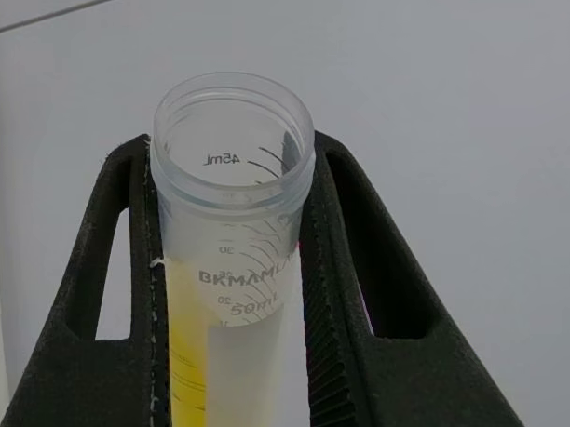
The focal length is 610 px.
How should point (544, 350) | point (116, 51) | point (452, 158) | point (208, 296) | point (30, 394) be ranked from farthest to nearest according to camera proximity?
point (116, 51) → point (452, 158) → point (544, 350) → point (208, 296) → point (30, 394)

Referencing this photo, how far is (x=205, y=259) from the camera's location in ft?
0.373

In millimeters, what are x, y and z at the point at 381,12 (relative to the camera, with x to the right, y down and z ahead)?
(62, -133, 411)

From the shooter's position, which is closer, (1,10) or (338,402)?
(338,402)

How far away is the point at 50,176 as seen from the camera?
0.395 m

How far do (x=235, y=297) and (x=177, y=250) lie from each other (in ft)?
0.051

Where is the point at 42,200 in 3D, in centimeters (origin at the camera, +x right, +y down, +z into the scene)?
(-16.5, -0.8, 39.1)

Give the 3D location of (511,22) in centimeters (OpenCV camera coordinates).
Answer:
(14.0, -12.1, 40.5)

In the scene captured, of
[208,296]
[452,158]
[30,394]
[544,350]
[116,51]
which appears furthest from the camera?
[116,51]

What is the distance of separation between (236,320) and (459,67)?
0.320m

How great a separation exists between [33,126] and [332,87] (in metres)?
0.208

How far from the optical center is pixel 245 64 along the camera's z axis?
40.8cm

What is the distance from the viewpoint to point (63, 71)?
1.355 feet

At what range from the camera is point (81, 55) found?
0.415 meters

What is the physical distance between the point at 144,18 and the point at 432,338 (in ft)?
1.270

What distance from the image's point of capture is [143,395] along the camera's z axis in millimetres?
75

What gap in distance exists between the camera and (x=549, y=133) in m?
0.389

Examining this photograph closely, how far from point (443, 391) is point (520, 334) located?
0.307 metres

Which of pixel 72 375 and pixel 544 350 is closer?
pixel 72 375

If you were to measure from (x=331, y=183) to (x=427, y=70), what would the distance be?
1.018 feet

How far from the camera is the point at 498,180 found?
38.4cm

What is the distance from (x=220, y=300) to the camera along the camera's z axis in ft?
0.397

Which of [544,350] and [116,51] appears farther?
[116,51]
